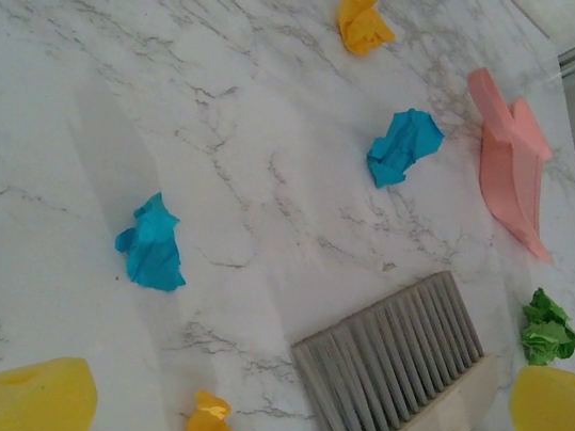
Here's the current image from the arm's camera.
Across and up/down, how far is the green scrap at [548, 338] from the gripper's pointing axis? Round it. right: 8 in, down: 7 in
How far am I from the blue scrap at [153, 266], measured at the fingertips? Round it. ~4 in
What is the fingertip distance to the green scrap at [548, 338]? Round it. ~13 in
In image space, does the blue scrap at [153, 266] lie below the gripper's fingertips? no
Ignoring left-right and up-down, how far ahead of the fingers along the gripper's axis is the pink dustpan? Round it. ~11 in
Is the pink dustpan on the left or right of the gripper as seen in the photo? right
